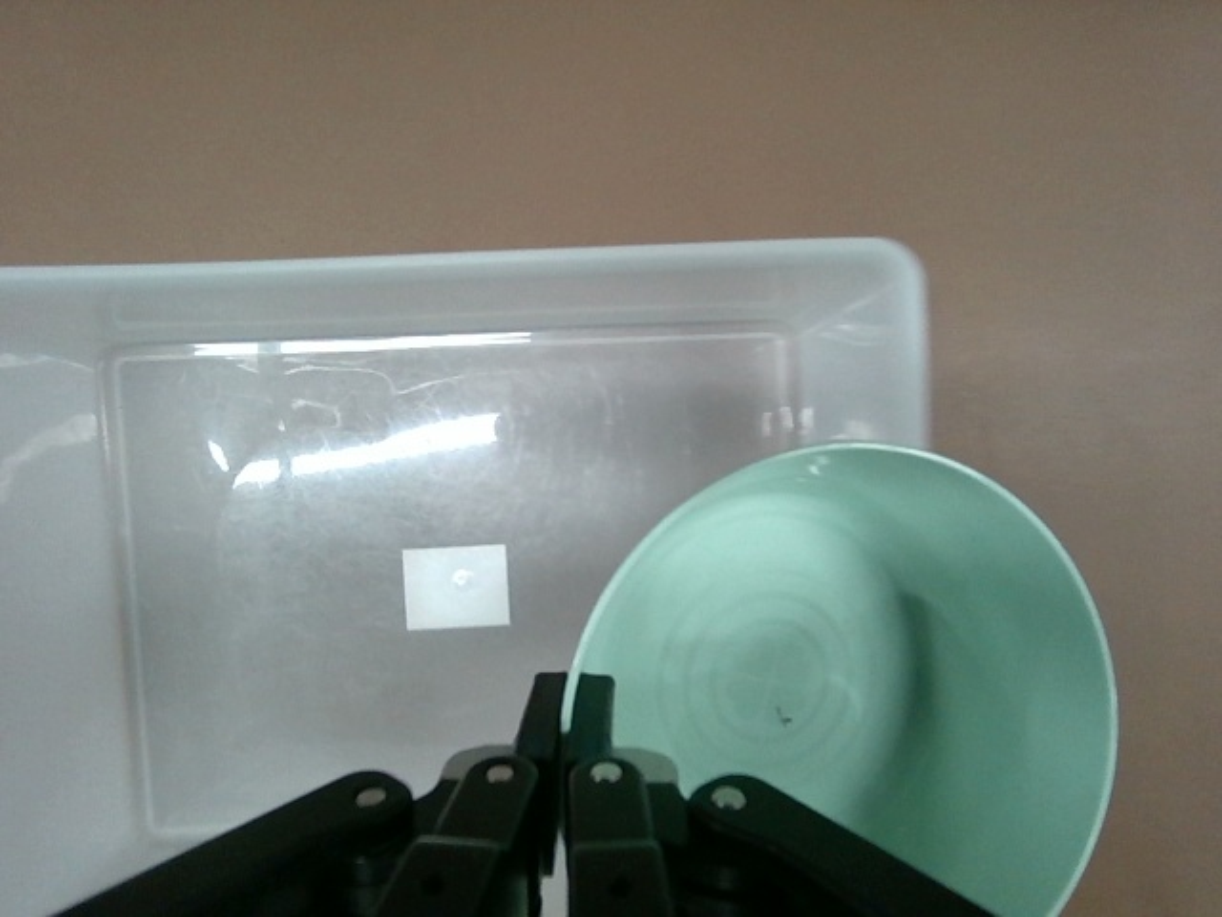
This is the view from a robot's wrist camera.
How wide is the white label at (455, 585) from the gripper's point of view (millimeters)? 45 millimeters
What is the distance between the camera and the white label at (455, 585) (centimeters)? 32.0 centimeters
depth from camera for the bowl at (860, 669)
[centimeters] 18.8 centimeters
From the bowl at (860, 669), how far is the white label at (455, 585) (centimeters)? 18.6 centimeters
